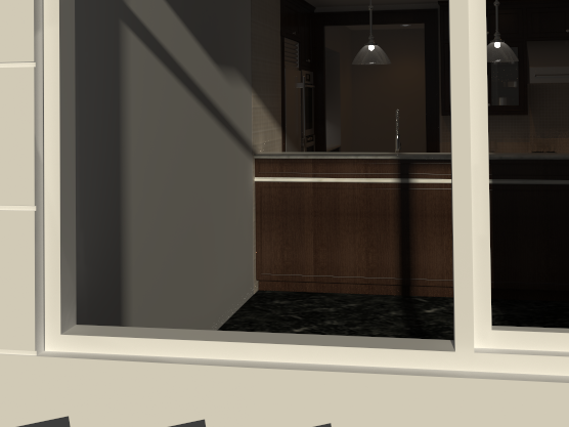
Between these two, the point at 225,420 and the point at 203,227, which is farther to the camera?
the point at 203,227

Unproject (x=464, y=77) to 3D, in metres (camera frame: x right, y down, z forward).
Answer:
(0.62, -0.47, 3.12)

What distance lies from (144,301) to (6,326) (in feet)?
4.36

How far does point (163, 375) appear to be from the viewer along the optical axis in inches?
132

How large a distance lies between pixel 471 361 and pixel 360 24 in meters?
7.45

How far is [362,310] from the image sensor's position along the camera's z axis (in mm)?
6723

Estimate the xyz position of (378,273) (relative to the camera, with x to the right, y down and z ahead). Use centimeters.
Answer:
(72, 46, 717)

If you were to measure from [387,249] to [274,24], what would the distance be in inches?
90.4

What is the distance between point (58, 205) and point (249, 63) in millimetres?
3785

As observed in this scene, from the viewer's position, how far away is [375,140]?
13856 mm

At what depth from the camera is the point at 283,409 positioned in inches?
129

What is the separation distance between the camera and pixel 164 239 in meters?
5.00

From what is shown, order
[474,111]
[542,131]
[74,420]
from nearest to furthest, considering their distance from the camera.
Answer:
[474,111], [74,420], [542,131]

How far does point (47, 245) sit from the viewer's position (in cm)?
344

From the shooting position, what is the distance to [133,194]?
449 centimetres

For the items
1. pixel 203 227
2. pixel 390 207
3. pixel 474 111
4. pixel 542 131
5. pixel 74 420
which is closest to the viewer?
pixel 474 111

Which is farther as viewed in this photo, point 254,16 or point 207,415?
point 254,16

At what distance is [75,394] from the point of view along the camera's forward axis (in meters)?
3.41

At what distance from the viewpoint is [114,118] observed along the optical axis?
419 cm

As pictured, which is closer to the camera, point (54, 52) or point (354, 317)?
point (54, 52)

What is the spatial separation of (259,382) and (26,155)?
118 cm

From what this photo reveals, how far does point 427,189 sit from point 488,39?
3341mm

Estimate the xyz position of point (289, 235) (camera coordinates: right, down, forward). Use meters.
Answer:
(0.03, 0.16, 7.26)
